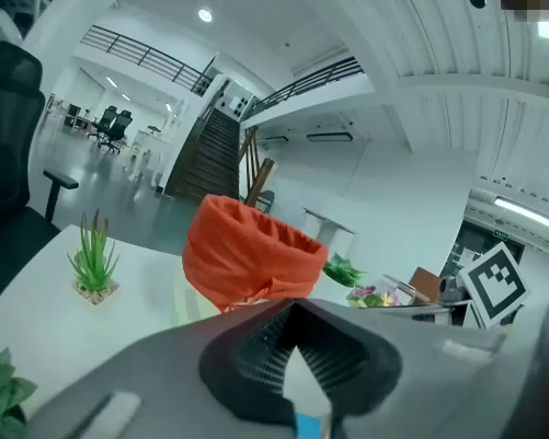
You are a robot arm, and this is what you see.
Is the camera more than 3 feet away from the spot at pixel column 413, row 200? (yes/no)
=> Yes
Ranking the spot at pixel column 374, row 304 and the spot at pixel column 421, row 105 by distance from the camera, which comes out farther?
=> The spot at pixel column 421, row 105
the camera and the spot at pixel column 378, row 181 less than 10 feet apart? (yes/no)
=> Yes
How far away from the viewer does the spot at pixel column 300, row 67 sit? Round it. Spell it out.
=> Thirteen feet
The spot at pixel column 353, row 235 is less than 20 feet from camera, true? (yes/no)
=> Yes
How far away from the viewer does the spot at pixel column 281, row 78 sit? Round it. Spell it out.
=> Fourteen feet
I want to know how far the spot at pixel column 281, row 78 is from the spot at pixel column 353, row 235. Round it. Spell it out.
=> Eighteen feet
